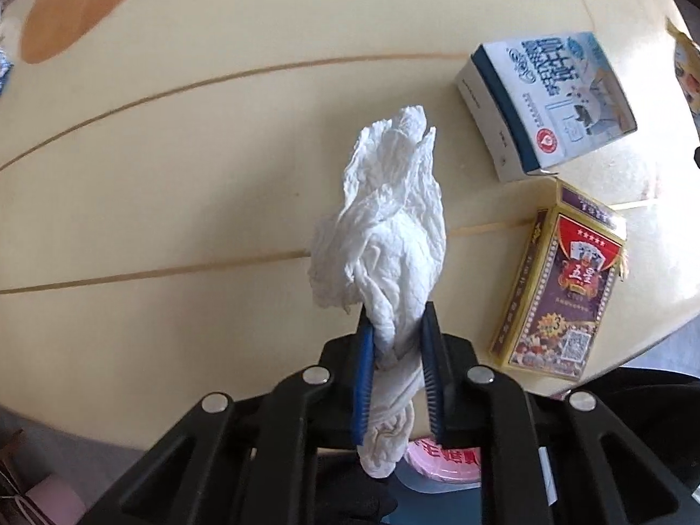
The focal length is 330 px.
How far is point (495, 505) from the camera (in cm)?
4.2
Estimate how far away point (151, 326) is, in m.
0.142
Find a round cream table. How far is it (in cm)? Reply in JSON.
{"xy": [183, 145], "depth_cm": 14.6}
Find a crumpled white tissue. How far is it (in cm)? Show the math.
Pixel: (386, 220)
Opposite edges: (309, 277), (429, 297)
Size in the image = sqrt((429 - 309)^2 + (297 - 277)^2) = 122 px
Actual size: about 4.6 cm
Distance from the camera = focal length * actual size / size in the image = 330 * 4.6 / 122 = 12.4 cm
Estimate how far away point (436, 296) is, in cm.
17.0
